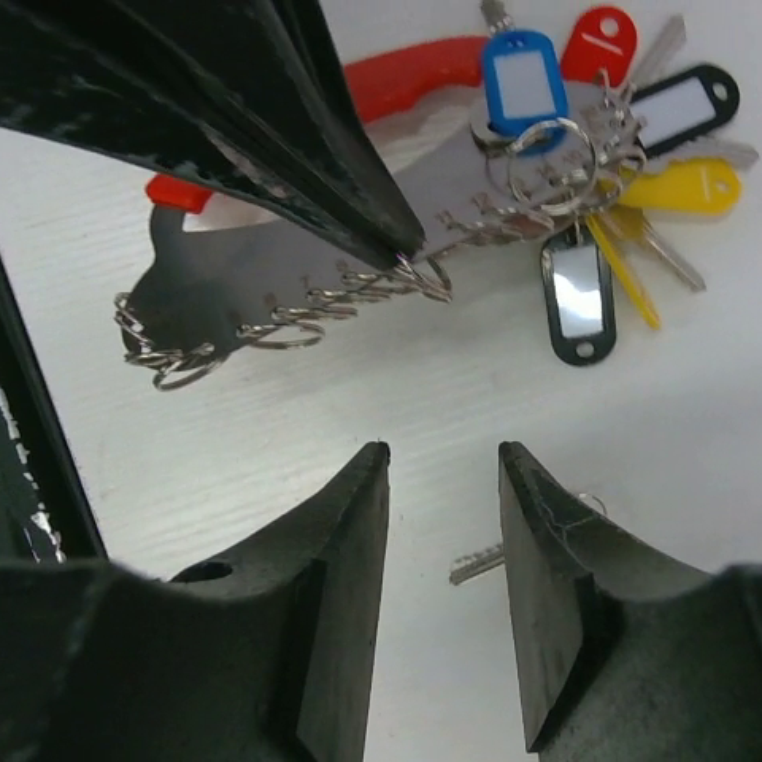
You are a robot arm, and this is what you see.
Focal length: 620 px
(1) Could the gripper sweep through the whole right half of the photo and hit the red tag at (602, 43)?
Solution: Yes
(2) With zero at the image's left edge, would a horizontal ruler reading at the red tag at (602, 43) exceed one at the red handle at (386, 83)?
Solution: Yes
